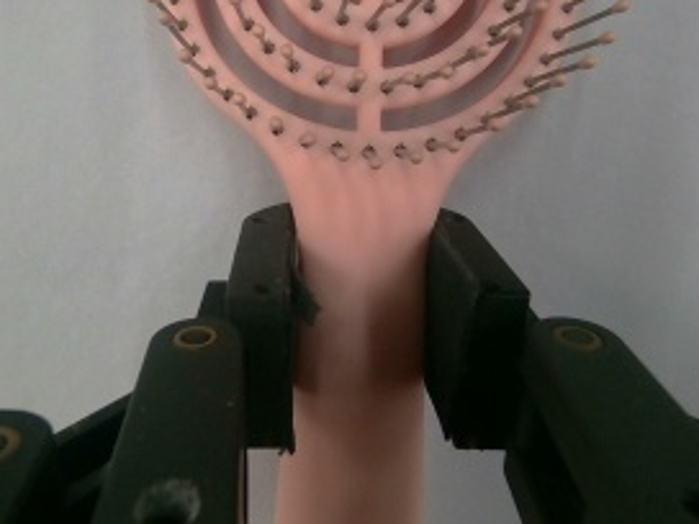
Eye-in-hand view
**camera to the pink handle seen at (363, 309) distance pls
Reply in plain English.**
The z-distance from the camera to the pink handle seen at (363, 309) is 88 millimeters.

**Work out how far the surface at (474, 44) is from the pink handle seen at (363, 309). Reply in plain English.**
The distance from the surface at (474, 44) to the pink handle seen at (363, 309) is 42 millimeters.

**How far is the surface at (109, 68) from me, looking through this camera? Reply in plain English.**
In camera coordinates, the surface at (109, 68) has a depth of 101 millimeters.

